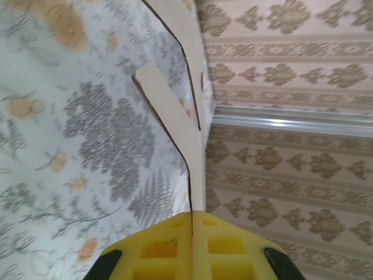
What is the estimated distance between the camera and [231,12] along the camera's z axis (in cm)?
41.3

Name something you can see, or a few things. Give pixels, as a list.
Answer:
- paper box (175, 117)

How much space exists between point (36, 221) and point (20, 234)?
12 mm

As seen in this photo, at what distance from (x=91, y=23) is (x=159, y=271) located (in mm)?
190

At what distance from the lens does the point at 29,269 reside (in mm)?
153

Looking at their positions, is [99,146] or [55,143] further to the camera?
[99,146]

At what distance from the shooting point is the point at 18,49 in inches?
5.16

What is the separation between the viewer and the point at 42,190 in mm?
156

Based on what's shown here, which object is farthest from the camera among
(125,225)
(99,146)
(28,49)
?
(125,225)

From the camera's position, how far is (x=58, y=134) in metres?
0.16

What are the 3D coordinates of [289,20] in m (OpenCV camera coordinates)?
(0.180, -0.214, 0.401)

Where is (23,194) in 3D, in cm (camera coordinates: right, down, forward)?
(-10.5, 3.5, 14.3)

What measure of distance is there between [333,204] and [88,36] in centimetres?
56.6

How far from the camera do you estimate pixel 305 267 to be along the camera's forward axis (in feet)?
1.50

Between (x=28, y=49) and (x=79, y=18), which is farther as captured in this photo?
(x=79, y=18)

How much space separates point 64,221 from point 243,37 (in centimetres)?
44.0

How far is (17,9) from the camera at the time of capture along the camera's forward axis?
129 millimetres

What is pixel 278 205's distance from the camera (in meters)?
0.53
